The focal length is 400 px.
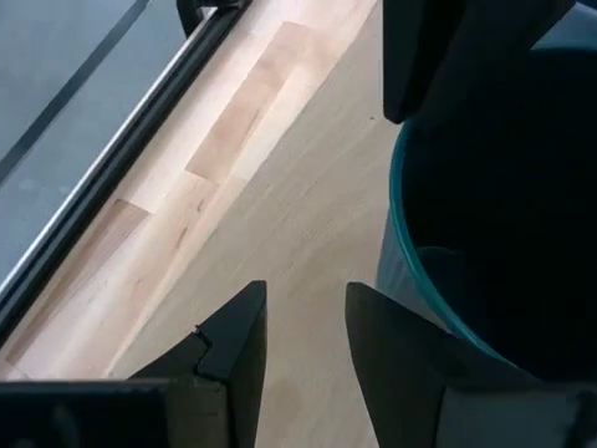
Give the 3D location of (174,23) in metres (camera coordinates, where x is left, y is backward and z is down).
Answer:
(0.549, -1.748, -0.890)

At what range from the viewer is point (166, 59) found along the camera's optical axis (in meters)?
1.653

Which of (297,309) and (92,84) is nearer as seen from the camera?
(297,309)

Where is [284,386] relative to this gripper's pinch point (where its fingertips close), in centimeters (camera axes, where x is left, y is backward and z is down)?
(0.9, -6.1, 4.9)

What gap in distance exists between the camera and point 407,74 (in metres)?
0.085

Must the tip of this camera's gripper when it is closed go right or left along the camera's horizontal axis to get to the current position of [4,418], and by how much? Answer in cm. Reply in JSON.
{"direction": "left", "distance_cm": 2.9}

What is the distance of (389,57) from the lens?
0.086m

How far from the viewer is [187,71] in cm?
43.7

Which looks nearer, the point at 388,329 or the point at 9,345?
the point at 388,329

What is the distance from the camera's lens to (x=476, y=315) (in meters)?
0.175

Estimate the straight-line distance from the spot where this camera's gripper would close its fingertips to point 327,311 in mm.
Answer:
77

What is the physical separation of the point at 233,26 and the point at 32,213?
1269 millimetres

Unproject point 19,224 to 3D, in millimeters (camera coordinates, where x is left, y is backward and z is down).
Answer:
(995, -1360, 2)

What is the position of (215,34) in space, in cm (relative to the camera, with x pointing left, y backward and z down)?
(9.6, -46.1, -22.0)

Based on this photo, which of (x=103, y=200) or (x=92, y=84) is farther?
(x=92, y=84)

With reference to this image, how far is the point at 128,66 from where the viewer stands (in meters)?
1.655

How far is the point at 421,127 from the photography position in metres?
0.093

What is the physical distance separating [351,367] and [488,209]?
0.084 meters

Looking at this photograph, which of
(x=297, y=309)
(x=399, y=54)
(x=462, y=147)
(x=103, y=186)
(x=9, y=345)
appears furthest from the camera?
(x=103, y=186)

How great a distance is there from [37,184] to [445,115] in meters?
1.676

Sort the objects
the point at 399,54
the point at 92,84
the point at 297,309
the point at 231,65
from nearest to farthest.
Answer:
the point at 399,54, the point at 297,309, the point at 231,65, the point at 92,84

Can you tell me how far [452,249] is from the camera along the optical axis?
181 mm

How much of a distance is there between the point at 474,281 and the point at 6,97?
80.64 inches

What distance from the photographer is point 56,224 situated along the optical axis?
36.2 centimetres

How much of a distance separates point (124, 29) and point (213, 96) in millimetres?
1668

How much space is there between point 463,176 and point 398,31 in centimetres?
7.0

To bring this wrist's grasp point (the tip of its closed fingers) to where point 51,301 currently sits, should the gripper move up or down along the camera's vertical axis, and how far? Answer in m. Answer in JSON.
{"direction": "down", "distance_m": 0.050}
